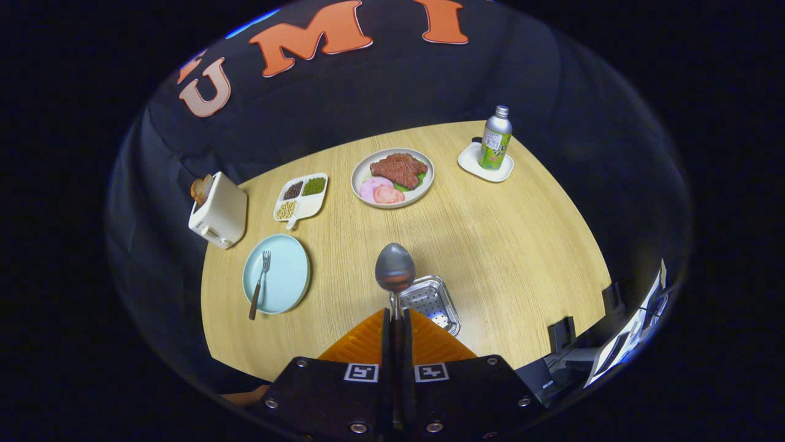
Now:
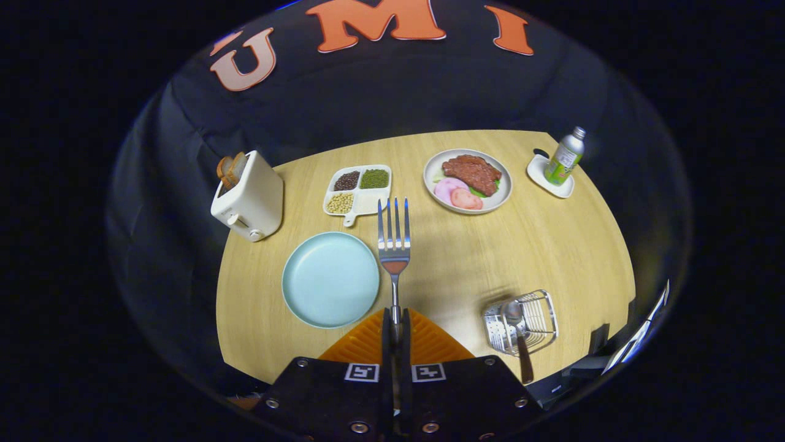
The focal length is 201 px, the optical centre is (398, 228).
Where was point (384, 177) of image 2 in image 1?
[322, 183]
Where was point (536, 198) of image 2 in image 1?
[465, 186]
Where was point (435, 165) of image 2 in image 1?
[365, 167]
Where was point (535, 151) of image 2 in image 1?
[473, 139]
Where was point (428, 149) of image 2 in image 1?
[365, 153]
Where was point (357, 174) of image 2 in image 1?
[301, 184]
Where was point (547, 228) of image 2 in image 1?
[476, 214]
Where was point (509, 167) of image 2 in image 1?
[438, 159]
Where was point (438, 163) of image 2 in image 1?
[368, 165]
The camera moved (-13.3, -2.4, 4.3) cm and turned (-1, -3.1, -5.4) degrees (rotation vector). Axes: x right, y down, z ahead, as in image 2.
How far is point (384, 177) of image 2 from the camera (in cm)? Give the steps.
Match in image 1: (322, 183)
Lens distortion: too large to triangulate
Estimated depth ≈ 47.7 cm
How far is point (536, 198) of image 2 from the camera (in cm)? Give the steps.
Match in image 1: (465, 186)
Lens distortion: too large to triangulate
Estimated depth ≈ 38.9 cm
